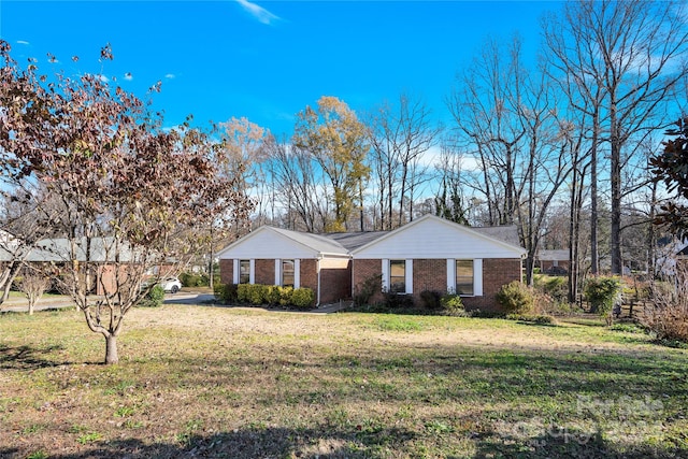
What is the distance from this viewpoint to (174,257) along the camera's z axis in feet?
24.6

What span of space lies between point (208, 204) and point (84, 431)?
179 inches

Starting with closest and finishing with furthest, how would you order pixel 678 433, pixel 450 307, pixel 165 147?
1. pixel 678 433
2. pixel 165 147
3. pixel 450 307

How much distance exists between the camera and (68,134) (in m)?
5.44

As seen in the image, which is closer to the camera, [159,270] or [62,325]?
[159,270]

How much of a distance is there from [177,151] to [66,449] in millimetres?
4816

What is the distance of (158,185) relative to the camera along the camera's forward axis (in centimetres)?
645

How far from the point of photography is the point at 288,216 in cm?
4119

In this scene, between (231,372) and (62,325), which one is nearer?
(231,372)

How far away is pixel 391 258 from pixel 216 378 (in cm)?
1404

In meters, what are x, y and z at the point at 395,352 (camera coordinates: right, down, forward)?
(1.12, 2.69, 8.53)

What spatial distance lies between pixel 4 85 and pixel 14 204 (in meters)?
10.5

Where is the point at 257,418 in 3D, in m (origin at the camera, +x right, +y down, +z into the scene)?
(-1.04, 2.26, 4.64)

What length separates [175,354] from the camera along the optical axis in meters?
8.20

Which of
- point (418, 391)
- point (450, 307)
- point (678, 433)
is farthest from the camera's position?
point (450, 307)

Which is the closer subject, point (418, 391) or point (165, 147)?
point (418, 391)

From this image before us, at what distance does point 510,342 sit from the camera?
10.3 m

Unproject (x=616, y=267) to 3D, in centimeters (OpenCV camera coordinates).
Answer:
(1511, 209, 2153)

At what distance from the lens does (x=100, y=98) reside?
6047mm

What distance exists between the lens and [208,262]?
40531 millimetres

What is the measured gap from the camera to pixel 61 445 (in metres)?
4.02

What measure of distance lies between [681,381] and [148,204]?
29.9 ft

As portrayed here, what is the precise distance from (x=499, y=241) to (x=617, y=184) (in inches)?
424
